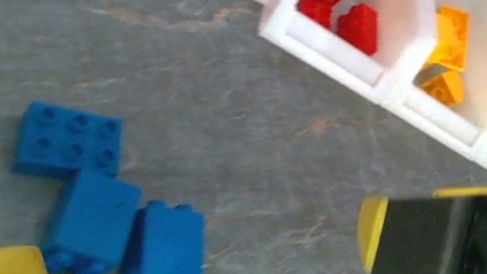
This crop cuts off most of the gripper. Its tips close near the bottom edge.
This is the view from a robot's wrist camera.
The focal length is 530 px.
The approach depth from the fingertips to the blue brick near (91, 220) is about 0.118 meters.
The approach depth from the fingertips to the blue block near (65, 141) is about 0.152 meters.
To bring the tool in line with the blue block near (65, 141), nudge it left.
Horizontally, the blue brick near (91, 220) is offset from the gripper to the left.
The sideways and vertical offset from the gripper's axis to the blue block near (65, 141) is 0.119 meters left and 0.073 meters down.
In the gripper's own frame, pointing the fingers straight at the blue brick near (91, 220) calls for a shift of 0.097 meters left and 0.094 meters down.
